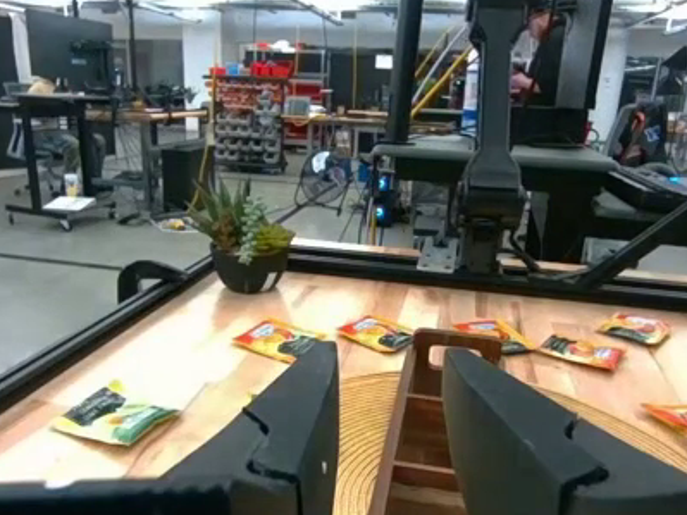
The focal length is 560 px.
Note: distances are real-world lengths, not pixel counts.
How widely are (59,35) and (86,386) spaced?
4039 mm

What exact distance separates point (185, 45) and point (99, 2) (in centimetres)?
70.2

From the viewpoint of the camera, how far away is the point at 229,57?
4.493 meters

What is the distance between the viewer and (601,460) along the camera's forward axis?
0.063 meters

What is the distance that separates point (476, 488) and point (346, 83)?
4.316 meters

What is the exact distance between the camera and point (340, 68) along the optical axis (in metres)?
4.163

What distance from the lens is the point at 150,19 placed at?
14.473 feet

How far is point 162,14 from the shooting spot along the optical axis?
4407mm

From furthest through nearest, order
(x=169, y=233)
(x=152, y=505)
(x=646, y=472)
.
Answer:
(x=169, y=233) → (x=646, y=472) → (x=152, y=505)

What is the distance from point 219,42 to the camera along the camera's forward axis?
4.435 m

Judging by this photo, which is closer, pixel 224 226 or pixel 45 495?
pixel 45 495

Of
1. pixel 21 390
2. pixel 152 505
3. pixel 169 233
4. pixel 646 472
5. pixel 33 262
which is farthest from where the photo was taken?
pixel 169 233

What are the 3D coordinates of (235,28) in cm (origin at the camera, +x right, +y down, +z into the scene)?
(-84.9, -179.0, 440.2)

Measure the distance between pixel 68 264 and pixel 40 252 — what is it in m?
0.265

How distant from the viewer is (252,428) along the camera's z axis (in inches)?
2.79

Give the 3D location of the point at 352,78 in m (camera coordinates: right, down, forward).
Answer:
(0.064, -1.322, 4.158)

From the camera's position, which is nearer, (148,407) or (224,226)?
(148,407)

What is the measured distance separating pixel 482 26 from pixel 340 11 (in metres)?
3.884

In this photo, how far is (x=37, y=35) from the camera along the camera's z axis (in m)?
3.713

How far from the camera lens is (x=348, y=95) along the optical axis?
4.213 m

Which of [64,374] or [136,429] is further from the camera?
[64,374]

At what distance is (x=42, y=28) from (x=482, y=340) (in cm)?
423.1

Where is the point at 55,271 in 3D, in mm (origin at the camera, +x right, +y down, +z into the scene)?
(-1348, 65, 2610)
